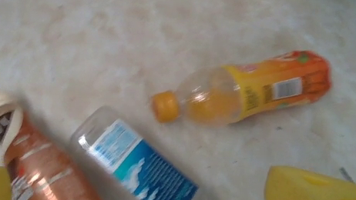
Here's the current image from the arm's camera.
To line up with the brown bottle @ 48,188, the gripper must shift left.
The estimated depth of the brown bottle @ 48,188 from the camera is 23 centimetres.
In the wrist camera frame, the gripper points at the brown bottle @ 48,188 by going down.
